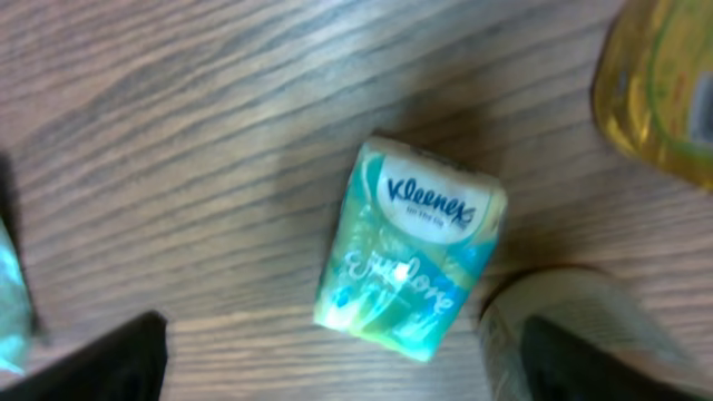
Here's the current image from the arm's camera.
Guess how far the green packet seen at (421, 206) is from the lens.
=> about 11.9 centimeters
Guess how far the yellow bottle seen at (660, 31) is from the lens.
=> about 9.8 centimeters
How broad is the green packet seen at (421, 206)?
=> about 5.1 centimeters
